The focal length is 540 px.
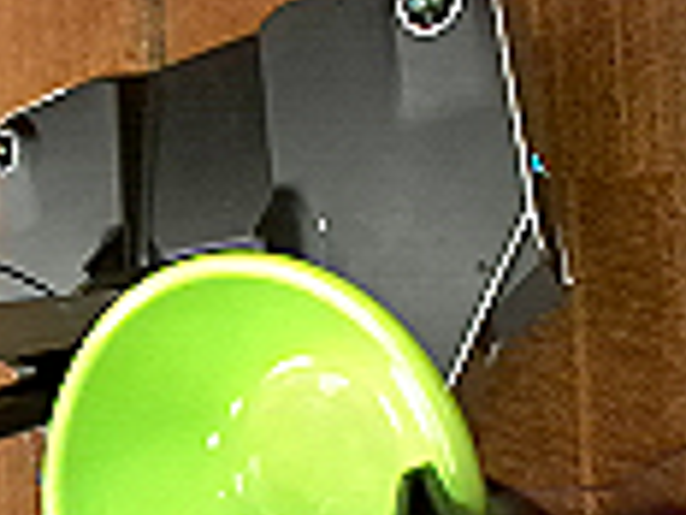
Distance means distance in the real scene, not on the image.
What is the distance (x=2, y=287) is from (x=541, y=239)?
60.1 centimetres

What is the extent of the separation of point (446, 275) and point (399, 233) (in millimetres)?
55

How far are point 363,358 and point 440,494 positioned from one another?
54 mm

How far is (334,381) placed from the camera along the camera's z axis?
17.8 cm

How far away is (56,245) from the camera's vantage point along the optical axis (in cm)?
63.3

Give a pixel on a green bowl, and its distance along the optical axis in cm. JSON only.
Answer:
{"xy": [257, 405], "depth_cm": 16.7}

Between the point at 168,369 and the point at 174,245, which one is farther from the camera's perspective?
the point at 174,245

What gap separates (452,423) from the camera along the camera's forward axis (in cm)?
15.2

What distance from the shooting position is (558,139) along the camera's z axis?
680mm

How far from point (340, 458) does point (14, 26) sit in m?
1.213

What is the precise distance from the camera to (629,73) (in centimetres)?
64.8

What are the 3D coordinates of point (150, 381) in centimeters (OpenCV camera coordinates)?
(-5.7, 3.7, 16.2)

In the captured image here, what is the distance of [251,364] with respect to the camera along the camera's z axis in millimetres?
172

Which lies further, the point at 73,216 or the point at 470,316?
the point at 73,216

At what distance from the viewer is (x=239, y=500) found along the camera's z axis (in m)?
0.168

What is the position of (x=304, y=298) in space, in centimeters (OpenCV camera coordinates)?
(-1.2, 1.3, 16.7)

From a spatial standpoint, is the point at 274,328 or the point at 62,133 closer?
the point at 274,328

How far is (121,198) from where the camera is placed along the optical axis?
0.600 metres
